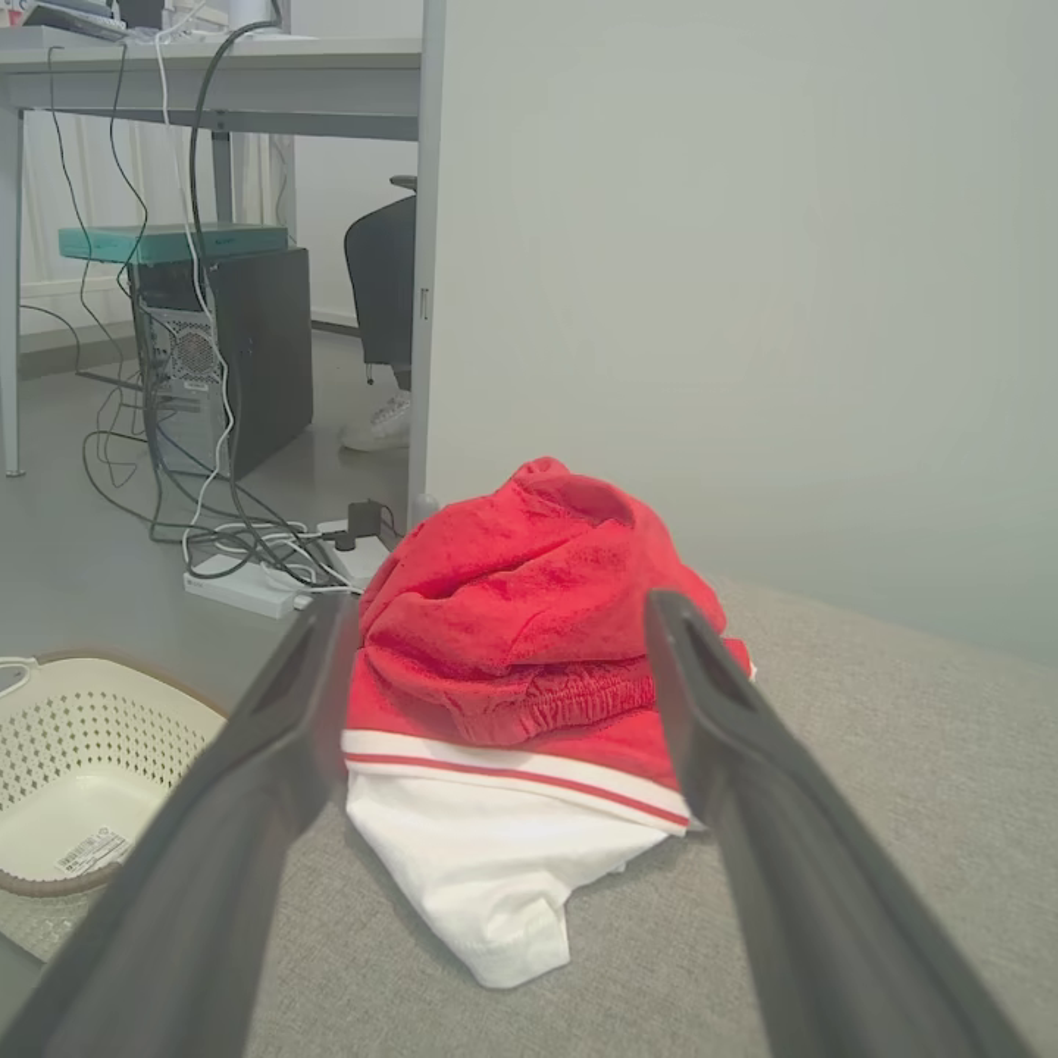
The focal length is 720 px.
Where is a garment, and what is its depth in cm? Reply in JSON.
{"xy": [515, 791], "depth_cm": 28.9}
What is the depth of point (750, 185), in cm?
68.3
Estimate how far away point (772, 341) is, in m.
0.725
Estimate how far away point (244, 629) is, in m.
1.102
